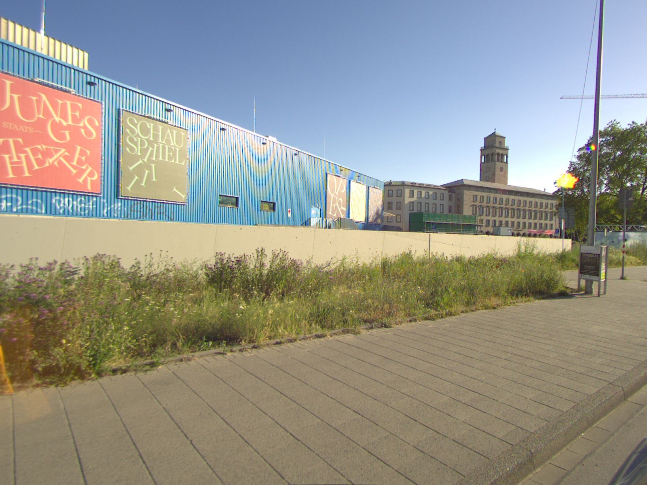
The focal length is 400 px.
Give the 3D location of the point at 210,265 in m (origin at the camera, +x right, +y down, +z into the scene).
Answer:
(-1.91, 0.38, 6.88)

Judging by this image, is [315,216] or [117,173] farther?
[315,216]

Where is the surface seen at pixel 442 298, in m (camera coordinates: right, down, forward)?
(2.26, 1.02, 7.61)

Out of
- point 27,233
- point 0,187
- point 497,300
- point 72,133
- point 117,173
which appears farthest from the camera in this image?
point 117,173

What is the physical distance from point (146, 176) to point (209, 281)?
1736cm

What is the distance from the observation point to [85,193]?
758 inches

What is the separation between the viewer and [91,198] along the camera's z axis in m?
19.5

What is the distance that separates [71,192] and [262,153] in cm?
1441

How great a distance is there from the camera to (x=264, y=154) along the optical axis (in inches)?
1214

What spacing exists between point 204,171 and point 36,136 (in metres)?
9.53

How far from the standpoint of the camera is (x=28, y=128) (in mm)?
17076

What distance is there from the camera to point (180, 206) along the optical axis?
79.1ft

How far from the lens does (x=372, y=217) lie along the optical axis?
49.7m

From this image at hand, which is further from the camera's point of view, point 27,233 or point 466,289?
point 466,289

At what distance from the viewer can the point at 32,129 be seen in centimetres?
1721

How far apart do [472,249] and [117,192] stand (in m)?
17.3

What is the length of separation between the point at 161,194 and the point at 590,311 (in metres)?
21.2

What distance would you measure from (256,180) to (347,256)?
2039 centimetres

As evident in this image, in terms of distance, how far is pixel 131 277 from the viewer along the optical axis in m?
6.71

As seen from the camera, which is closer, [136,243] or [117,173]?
[136,243]

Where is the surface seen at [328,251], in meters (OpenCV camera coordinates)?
(0.12, 0.23, 10.72)

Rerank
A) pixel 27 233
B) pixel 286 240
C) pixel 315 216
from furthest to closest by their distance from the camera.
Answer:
pixel 315 216
pixel 286 240
pixel 27 233

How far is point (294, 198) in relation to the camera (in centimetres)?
3471
